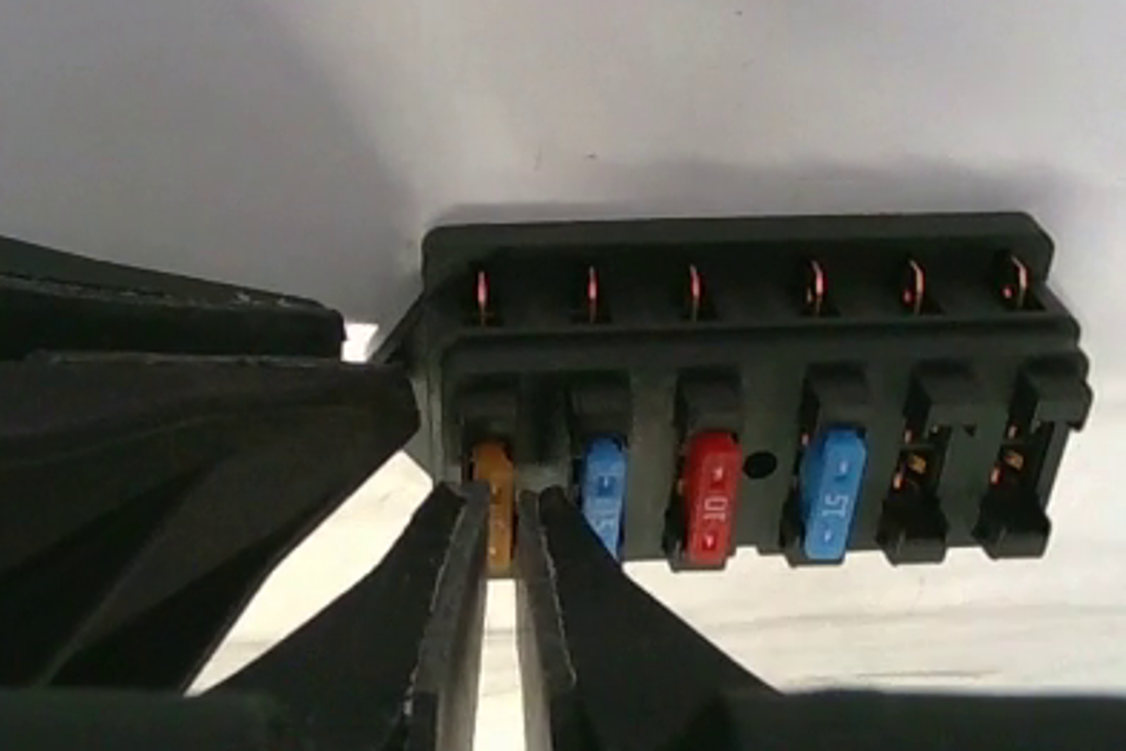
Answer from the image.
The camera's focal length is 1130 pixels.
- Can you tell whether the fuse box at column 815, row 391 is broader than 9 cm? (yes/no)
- no
